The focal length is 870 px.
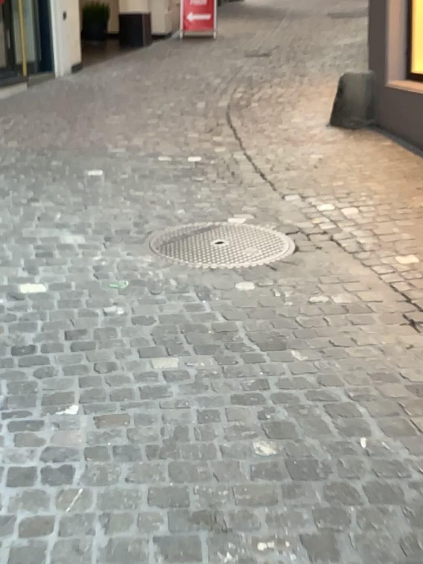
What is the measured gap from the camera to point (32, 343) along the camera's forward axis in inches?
118

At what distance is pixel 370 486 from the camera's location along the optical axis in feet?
7.35

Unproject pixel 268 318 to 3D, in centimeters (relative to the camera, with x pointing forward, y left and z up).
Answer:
(328, -21, -14)

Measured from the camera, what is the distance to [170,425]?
251cm

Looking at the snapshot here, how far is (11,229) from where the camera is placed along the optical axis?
4.21 meters

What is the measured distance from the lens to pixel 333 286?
3.63m

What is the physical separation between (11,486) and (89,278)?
1514mm

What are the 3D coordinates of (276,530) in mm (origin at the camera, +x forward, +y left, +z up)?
(2062, -148, -565)

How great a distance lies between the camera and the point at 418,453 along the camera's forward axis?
2.40m

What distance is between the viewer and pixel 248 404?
2640mm

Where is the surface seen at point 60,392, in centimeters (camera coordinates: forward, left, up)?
(268, 46, -33)

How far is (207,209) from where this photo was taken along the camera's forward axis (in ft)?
15.3

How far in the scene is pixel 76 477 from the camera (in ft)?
7.36
